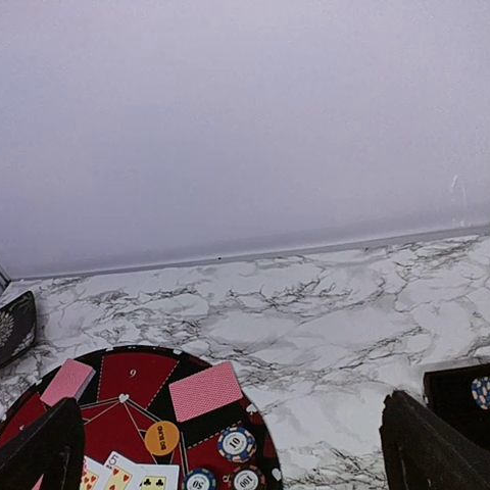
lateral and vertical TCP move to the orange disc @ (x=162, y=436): left 85 mm, down 304 mm
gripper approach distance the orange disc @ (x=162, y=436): 185 mm
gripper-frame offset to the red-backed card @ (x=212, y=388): left 23 mm, down 276 mm, forward 247 mm
